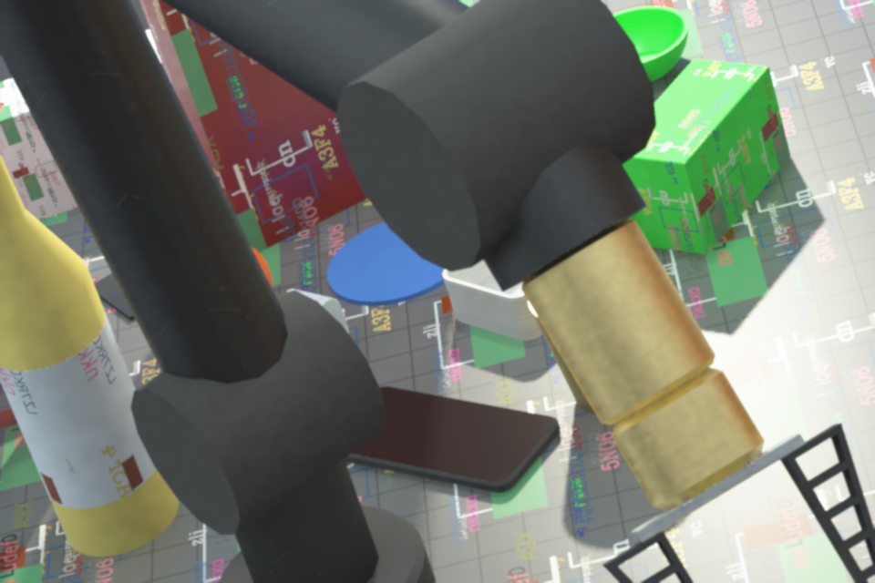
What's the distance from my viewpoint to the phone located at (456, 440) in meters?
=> 2.03 m.
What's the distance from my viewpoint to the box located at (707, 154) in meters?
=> 2.12 m.
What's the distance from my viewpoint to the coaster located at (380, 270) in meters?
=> 2.22 m.
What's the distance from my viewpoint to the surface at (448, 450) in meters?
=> 2.02 m.
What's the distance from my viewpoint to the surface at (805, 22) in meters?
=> 2.36 m.
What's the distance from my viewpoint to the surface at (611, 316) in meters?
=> 1.43 m.
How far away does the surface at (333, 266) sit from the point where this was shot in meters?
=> 2.24 m.
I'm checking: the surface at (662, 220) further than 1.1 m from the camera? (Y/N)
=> Y.
